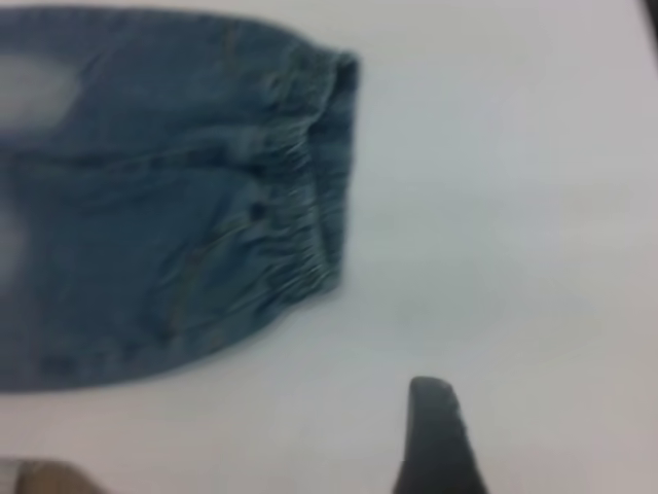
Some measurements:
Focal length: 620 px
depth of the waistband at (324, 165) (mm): 484
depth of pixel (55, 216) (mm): 508
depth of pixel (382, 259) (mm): 447
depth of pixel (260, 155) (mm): 488
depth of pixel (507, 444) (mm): 381
